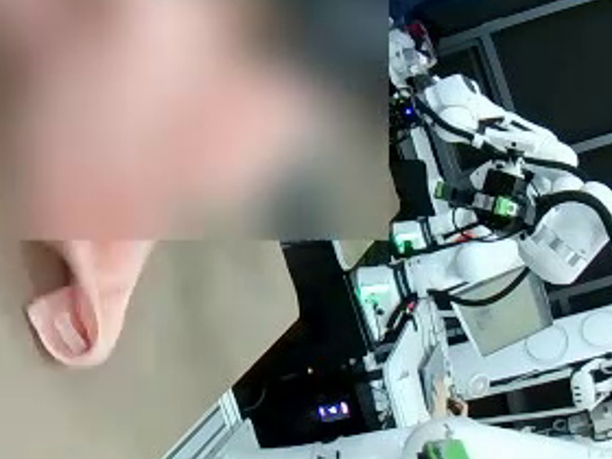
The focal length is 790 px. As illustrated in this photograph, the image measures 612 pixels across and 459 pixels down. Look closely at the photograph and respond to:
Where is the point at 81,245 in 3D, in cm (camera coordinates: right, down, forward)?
(-18.4, 1.3, 63.7)

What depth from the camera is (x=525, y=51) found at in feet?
14.408

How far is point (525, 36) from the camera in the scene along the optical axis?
437.4 centimetres

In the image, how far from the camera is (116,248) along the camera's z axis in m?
0.665

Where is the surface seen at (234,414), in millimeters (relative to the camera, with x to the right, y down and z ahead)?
(-114, 305, 1284)

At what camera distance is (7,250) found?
2.035ft

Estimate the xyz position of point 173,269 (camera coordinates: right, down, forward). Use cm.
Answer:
(-15.1, 4.6, 89.9)

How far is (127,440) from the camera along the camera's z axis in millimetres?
710

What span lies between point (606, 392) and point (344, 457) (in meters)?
2.247

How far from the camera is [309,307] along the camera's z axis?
7.375 feet

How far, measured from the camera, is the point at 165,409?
2.605 feet

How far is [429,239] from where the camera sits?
2883 mm

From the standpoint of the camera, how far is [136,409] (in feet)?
2.429
